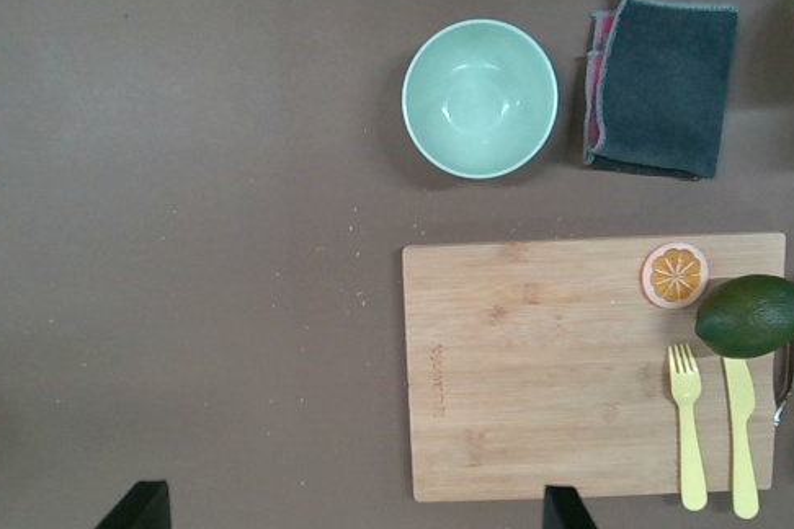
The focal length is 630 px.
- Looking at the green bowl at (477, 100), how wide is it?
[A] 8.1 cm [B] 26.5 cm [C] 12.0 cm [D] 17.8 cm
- C
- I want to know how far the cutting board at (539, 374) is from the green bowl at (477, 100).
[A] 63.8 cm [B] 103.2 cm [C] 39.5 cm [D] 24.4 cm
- D
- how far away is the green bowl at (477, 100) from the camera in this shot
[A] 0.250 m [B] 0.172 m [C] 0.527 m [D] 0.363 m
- C
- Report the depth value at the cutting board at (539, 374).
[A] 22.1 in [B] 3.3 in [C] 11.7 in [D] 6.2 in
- A
